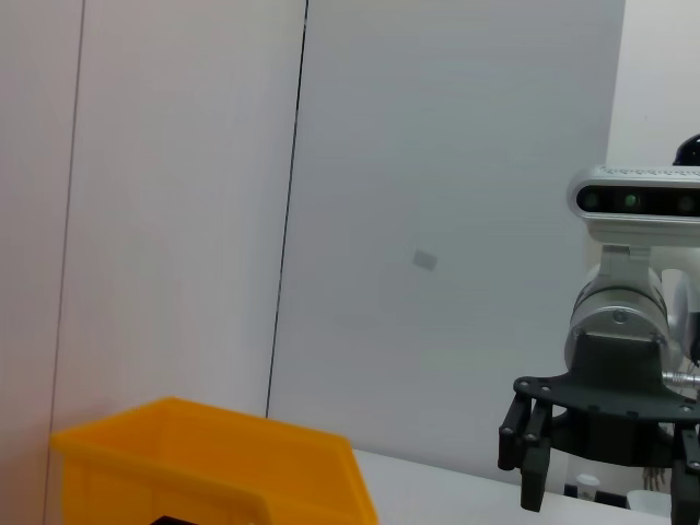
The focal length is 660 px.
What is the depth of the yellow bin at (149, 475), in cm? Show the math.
Physical size: about 22.0 cm
Opposite edges: (63, 461), (354, 461)
Size in pixels = 354 - 63 = 291 px
Depth = focal length * physical size / size in pixels = 660 * 22.0 / 291 = 49.9 cm
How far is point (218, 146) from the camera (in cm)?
73.4
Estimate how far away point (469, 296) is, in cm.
84.4
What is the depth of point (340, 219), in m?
0.891
